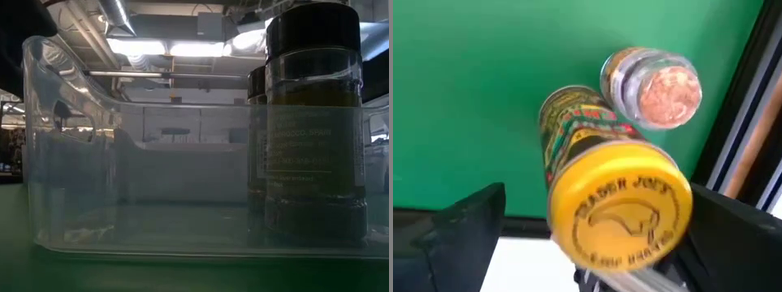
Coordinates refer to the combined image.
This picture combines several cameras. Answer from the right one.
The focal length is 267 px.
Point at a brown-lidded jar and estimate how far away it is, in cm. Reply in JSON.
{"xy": [655, 86], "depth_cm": 12.7}
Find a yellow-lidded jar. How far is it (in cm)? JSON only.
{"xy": [618, 209], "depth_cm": 8.4}
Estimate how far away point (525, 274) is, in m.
0.254
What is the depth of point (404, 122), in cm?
17.9
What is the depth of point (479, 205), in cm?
8.0
